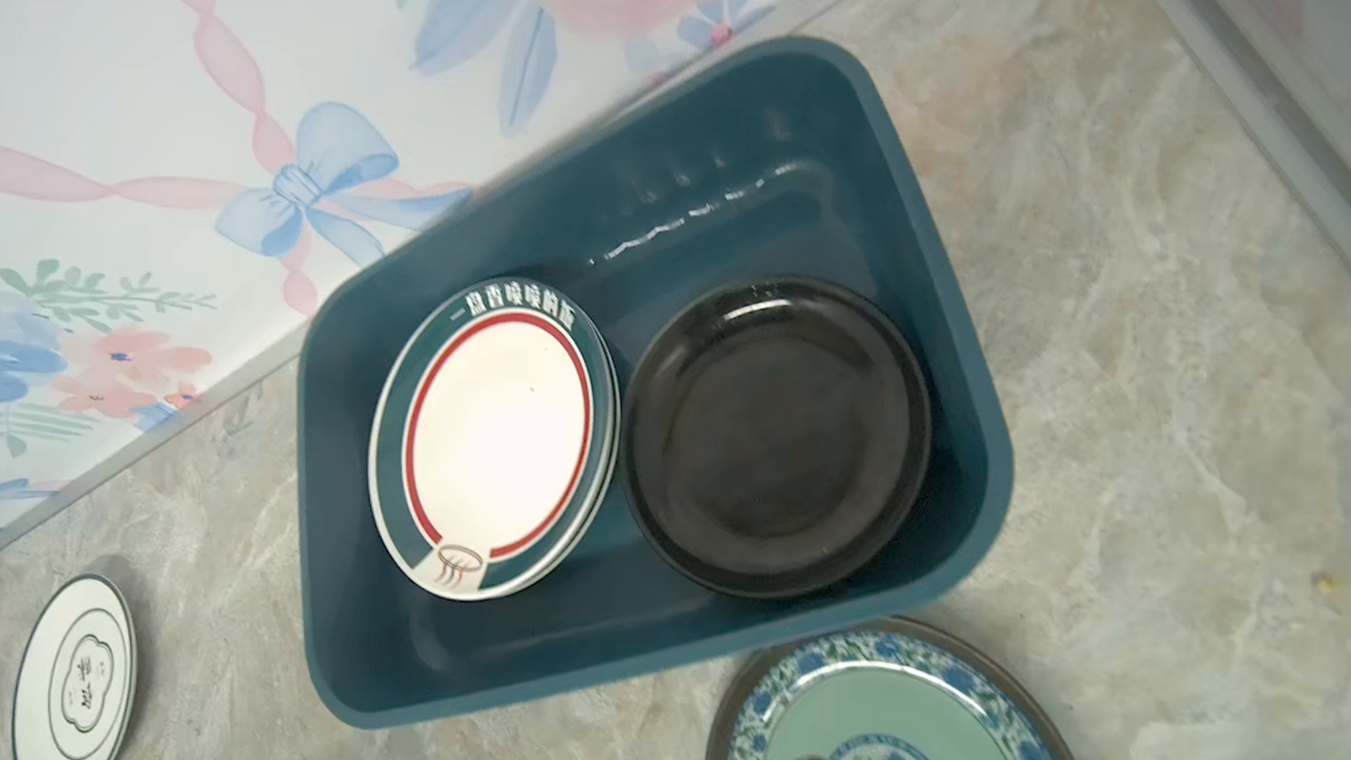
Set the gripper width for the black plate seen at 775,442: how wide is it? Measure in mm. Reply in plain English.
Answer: The span of the black plate seen at 775,442 from edge to edge is 148 millimeters.
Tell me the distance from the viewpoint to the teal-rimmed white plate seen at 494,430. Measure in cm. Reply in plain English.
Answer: The teal-rimmed white plate seen at 494,430 is at a depth of 37.2 centimeters.
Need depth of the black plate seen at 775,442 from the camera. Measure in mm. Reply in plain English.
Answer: The z-distance from the camera to the black plate seen at 775,442 is 306 millimeters.
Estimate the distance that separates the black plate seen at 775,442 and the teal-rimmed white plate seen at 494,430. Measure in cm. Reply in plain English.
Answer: The direct distance between the black plate seen at 775,442 and the teal-rimmed white plate seen at 494,430 works out to 16.9 centimeters.
